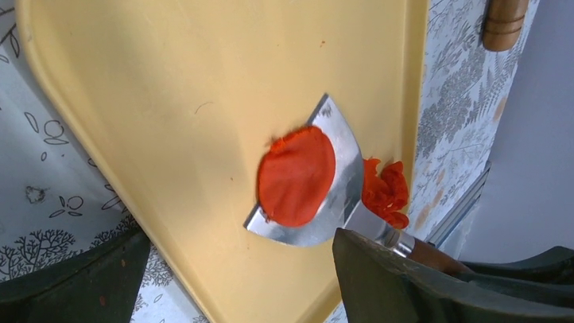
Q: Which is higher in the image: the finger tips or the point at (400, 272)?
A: The finger tips are higher in the image.
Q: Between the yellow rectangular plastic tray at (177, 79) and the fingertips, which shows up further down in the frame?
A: In the frame, the fingertips appear further down.
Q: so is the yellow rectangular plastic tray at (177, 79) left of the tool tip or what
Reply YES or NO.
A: YES.
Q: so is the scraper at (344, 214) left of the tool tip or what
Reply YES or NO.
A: NO.
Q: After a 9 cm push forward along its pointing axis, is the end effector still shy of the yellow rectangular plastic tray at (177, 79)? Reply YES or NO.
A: NO.
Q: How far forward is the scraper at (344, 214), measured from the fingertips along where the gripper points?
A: Estimated 0.066 m.
